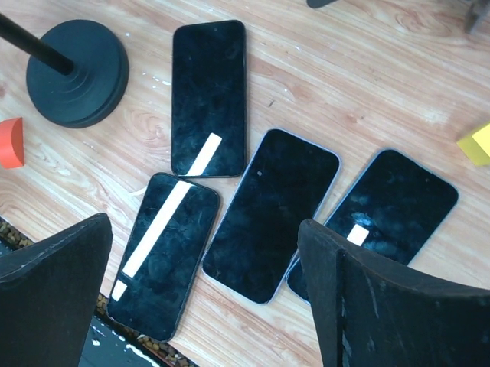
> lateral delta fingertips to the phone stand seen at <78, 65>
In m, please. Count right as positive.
-0.132
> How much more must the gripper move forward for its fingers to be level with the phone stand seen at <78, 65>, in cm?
21.3
